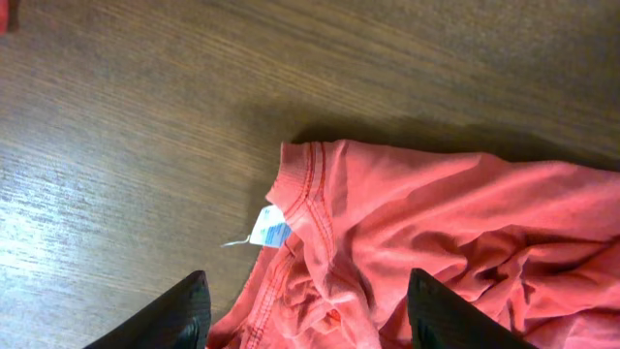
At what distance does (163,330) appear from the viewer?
6.7 cm

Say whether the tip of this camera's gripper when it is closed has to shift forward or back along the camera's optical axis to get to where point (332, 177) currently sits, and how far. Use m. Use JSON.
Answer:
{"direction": "forward", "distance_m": 0.076}

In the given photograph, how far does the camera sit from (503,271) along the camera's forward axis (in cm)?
19.8

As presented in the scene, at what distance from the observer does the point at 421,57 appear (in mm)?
177

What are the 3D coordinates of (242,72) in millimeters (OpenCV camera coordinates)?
(-37, -56, 172)

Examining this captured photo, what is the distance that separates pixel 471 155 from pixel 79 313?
26.7 cm

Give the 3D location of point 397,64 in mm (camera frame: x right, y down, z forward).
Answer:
(49, -63, 177)

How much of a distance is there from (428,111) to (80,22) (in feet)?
0.636

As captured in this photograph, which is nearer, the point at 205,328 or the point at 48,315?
the point at 205,328

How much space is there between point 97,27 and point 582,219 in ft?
0.998

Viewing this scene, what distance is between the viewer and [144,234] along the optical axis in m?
0.194

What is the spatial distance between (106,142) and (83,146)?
0.51 inches

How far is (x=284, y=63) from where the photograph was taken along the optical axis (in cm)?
17.2

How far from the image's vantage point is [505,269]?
19.8 cm

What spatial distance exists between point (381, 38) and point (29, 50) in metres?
0.185

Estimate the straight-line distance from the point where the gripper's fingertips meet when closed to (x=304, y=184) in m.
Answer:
0.077

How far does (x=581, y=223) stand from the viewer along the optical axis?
19.9 centimetres

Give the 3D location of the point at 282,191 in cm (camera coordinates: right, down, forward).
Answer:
(-1.5, 0.9, 16.7)

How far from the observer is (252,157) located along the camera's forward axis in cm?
18.6

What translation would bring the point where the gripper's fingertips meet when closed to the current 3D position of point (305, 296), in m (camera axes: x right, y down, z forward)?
(-0.002, 0.039, 0.095)

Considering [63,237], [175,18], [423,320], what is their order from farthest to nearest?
[63,237] > [175,18] > [423,320]

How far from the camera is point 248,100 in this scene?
176 millimetres

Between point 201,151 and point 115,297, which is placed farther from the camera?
point 115,297

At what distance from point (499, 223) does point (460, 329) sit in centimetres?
15.1

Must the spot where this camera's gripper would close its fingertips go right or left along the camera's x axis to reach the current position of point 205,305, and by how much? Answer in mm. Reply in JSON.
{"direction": "left", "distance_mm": 30}

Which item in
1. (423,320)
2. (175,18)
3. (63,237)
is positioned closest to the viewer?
(423,320)

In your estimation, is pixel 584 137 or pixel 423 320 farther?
pixel 584 137
